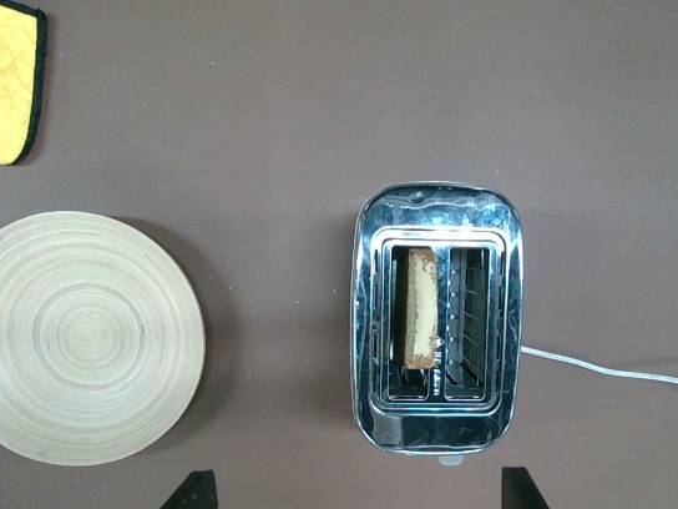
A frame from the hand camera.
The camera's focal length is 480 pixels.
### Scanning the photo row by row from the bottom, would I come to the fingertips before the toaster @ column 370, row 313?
Yep.

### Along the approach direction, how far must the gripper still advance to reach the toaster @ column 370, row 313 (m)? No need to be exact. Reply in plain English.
Projected onto the approach axis, the distance from the fingertips to the toaster @ column 370, row 313 comes to 0.27 m.

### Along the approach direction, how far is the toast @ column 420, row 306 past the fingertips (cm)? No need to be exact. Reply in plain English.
Ignoring sideways offset, the toast @ column 420, row 306 is ahead of the fingertips along the gripper's axis by 26 cm.

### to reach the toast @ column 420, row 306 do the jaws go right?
Yep

